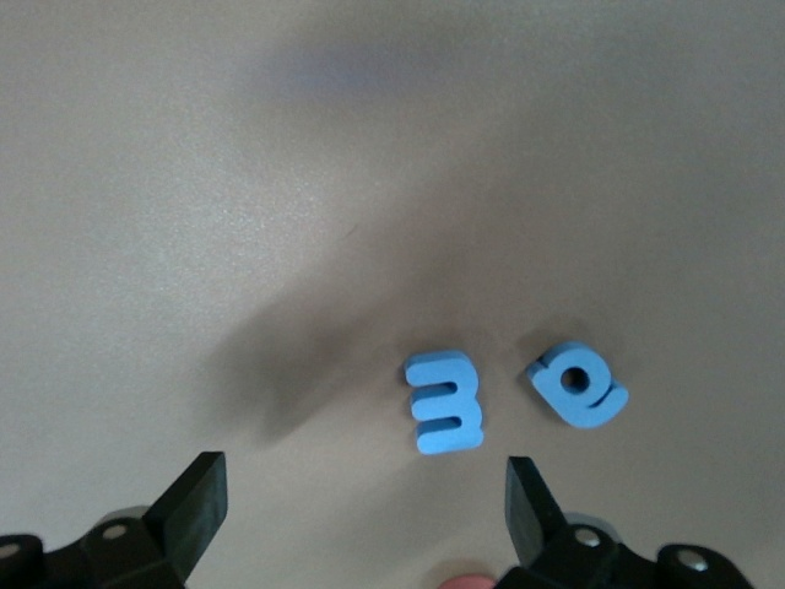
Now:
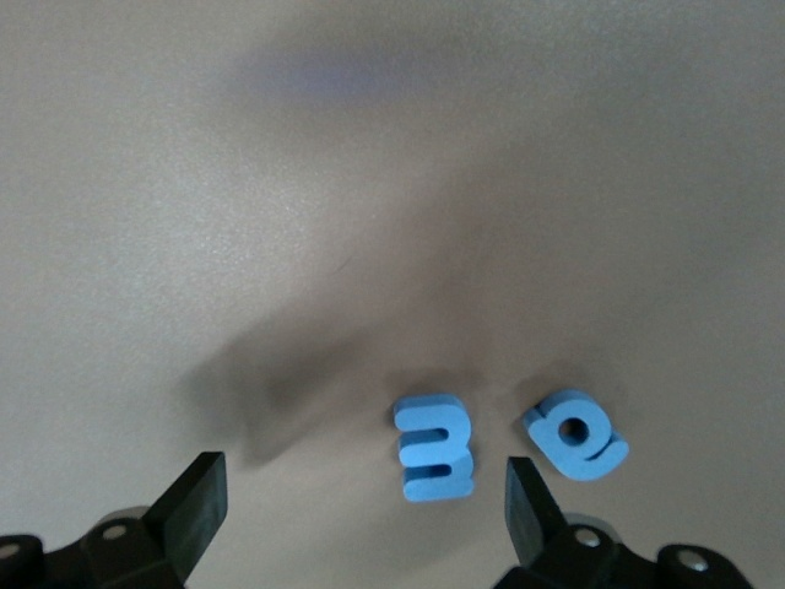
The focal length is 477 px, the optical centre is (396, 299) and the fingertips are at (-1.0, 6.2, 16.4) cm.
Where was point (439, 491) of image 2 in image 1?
[451, 443]
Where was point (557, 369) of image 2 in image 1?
[557, 323]
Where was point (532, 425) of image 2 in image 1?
[536, 375]
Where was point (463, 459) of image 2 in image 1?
[471, 411]
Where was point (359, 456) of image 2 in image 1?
[374, 413]
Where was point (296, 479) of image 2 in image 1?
[315, 439]
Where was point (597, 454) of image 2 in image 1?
[599, 402]
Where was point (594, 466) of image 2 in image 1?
[596, 414]
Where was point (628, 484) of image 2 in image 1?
[630, 431]
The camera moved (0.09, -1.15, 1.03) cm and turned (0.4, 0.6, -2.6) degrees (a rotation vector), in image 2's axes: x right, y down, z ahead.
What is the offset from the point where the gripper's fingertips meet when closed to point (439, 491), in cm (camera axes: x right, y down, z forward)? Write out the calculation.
Same point in image 1: (451, 443)
Lens distortion: small
Corrected for the turn = (451, 443) rotated by (-0.4, -0.6, 2.6) degrees = (439, 449)
Disparity in y = 449 − 491 = -42 px
Pixels from centre = 449 − 299 = 150 px
Depth = (focal length × move down − pixels from centre × move ahead) ÷ disparity = (477 × (-1.15) − 150 × 1.03) ÷ (-42) = (-548.55 − 154.5) ÷ (-42) = -703.05 ÷ (-42) = 16.7 cm
Right of the camera = (x − centre x) × depth ÷ focal length = (439 − 396) × 16.7 ÷ 477 = 1.5 cm
Down from the camera = (y − centre y) × depth ÷ focal length = (491 − 299) × 16.7 ÷ 477 = 6.7 cm
From the fingertips = (right, down, depth) − fingertips = (1.5, 6.7, 16.7) − (-1.0, 6.2, 16.4) = (2.5, 0.5, 0.3) cm
Is that point where the fingertips would close? maybe
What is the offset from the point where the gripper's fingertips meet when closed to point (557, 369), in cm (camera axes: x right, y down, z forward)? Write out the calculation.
Same point in image 1: (557, 323)
Lens distortion: small
Corrected for the turn = (557, 323) rotated by (-0.4, -0.6, 2.6) degrees = (550, 333)
Disparity in y = 333 − 369 = -36 px
Pixels from centre = 333 − 299 = 34 px
Depth = (focal length × move down − pixels from centre × move ahead) ÷ disparity = (477 × (-1.15) − 34 × 1.03) ÷ (-36) = (-548.55 − 35.02) ÷ (-36) = -583.57 ÷ (-36) = 16.2 cm
Right of the camera = (x − centre x) × depth ÷ focal length = (557 − 396) × 16.2 ÷ 477 = 5.5 cm
Down from the camera = (y − centre y) × depth ÷ focal length = (369 − 299) × 16.2 ÷ 477 = 2.4 cm
From the fingertips = (right, down, depth) − fingertips = (5.5, 2.4, 16.2) − (-1.0, 6.2, 16.4) = (6.5, -3.8, -0.2) cm
Is that point where the fingertips would close? no
